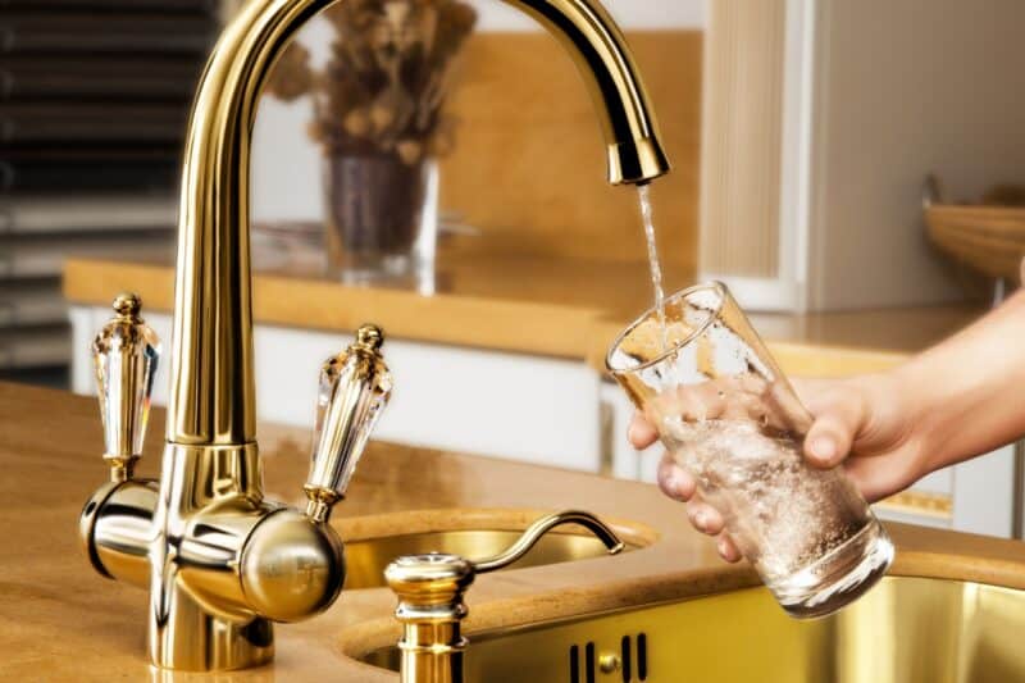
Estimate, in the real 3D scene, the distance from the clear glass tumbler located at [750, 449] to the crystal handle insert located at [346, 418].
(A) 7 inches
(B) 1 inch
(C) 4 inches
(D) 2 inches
A

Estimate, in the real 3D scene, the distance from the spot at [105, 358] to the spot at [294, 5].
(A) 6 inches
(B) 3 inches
A

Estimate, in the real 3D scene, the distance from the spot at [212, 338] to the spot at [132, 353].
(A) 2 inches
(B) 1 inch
A

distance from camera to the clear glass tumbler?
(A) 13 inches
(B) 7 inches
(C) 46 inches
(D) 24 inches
C

